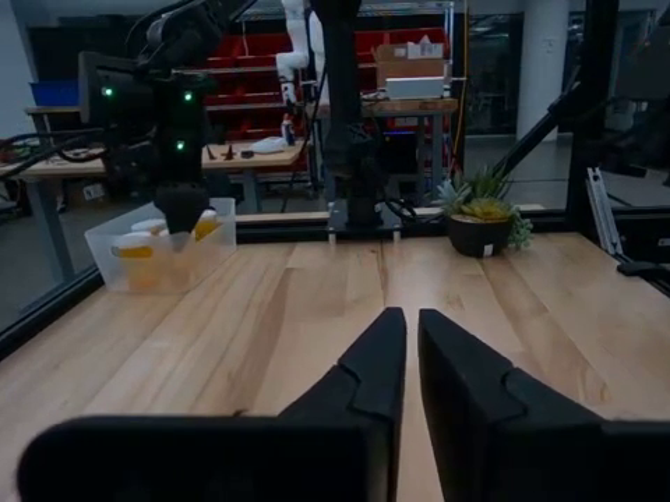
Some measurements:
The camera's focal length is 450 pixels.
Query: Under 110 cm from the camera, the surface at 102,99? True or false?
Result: true
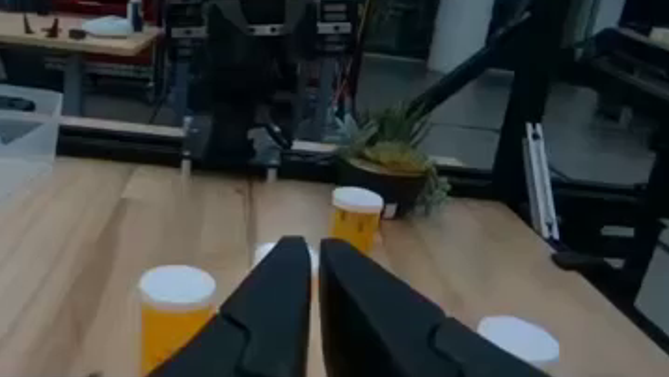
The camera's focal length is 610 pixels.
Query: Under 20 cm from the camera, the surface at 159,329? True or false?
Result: false
